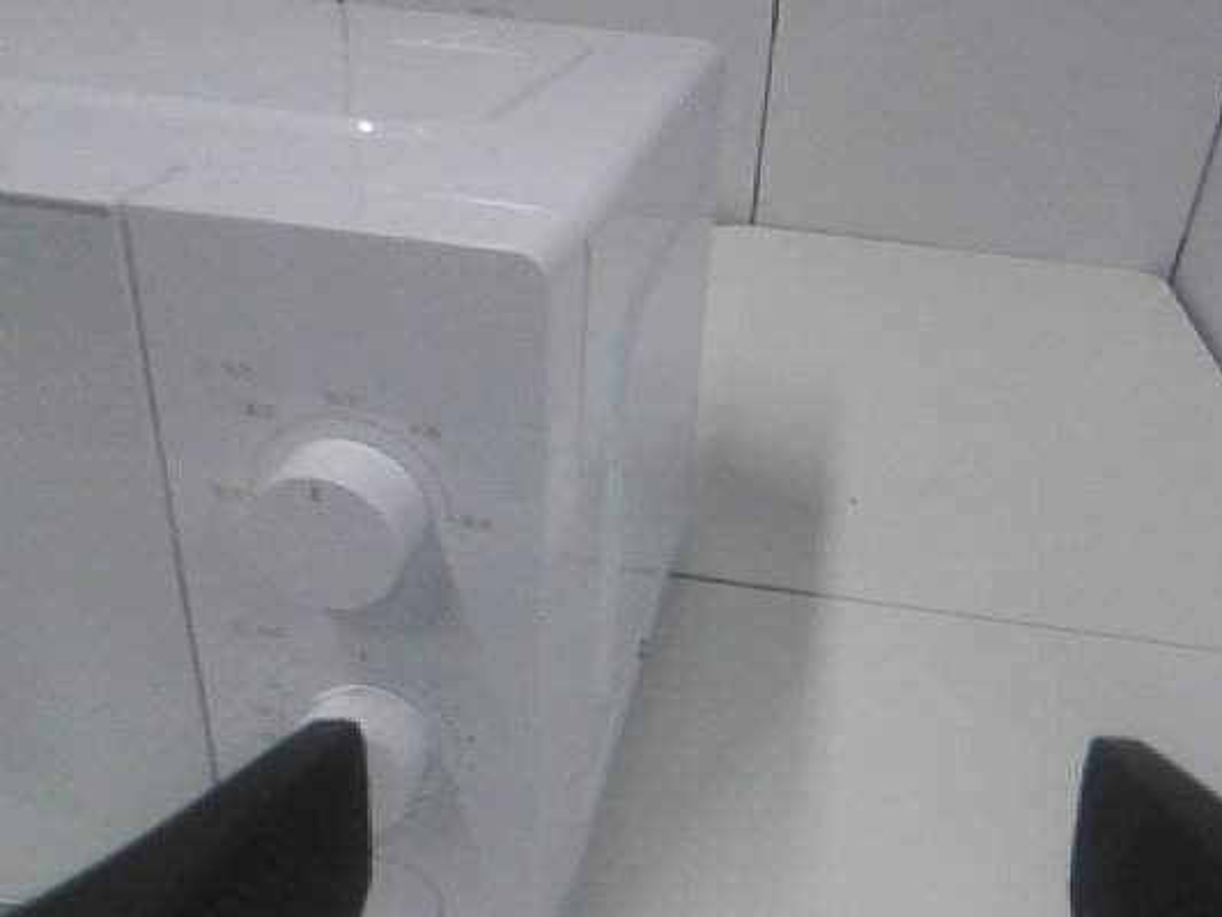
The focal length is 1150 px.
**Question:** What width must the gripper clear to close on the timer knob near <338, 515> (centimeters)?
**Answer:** 4.1 centimeters

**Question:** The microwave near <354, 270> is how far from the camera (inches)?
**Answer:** 9.7 inches

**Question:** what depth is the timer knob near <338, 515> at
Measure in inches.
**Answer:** 10.2 inches

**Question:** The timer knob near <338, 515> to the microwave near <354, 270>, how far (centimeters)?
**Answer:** 5.5 centimeters

